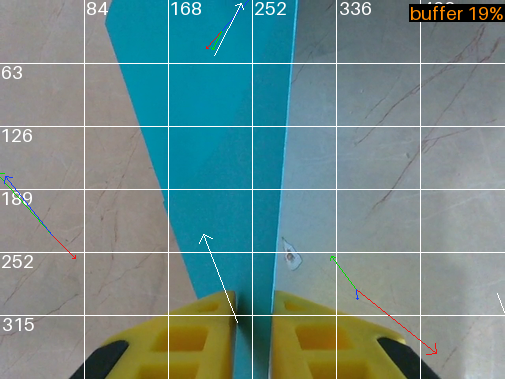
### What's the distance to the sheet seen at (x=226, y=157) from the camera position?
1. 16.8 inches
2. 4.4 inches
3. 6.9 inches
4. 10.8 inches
2.

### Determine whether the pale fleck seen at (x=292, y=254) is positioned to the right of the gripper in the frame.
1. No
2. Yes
2.

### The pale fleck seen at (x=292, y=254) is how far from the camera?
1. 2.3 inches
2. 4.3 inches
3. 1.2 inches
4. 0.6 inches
2.

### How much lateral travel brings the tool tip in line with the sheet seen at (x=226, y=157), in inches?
0.3 inches to the left

